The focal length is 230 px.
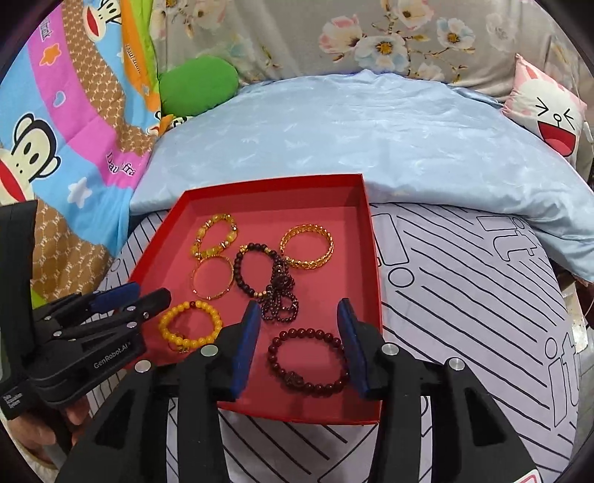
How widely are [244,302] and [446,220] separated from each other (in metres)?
0.249

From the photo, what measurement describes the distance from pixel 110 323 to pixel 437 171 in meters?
0.371

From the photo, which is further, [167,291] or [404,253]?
[404,253]

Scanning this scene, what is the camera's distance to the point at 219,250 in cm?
26.2

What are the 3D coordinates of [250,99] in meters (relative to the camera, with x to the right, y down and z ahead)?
(-0.168, -0.529, 0.670)

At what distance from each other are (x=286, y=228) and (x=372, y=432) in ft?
0.742

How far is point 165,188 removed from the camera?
325mm

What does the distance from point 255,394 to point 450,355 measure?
162 mm

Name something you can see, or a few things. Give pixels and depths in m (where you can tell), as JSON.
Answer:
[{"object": "bed", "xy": [464, 297], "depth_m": 0.173}, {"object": "dark red bead bracelet", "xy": [308, 362]}]

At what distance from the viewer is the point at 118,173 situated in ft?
1.217

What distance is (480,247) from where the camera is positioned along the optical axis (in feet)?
0.670

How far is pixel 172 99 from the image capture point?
0.617 m

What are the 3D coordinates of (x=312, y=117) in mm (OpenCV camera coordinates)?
(29, -278, 428)

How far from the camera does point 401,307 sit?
7.23 inches

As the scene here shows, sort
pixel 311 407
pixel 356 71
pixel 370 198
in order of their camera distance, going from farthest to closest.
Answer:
pixel 356 71
pixel 370 198
pixel 311 407

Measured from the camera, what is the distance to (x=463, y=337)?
0.493 feet

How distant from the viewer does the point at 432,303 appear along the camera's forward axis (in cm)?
17.8

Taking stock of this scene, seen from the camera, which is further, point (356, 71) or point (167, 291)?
point (356, 71)
